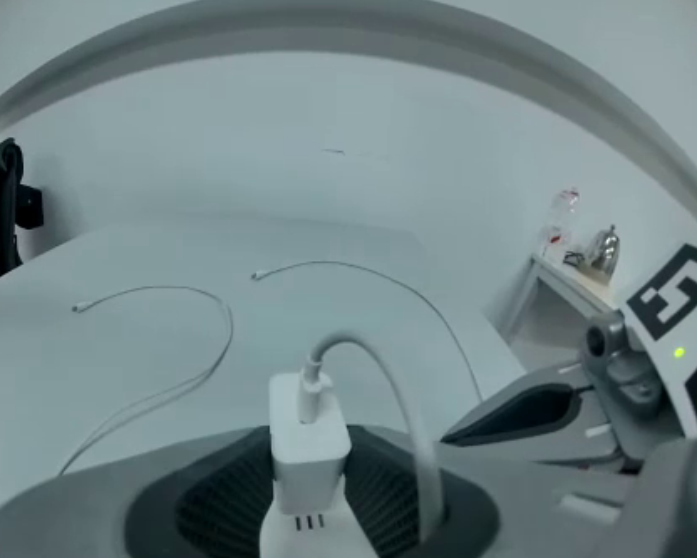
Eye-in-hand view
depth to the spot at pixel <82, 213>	36 inches
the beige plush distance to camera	no beige plush in view
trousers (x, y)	not in view
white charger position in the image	<312, 448>
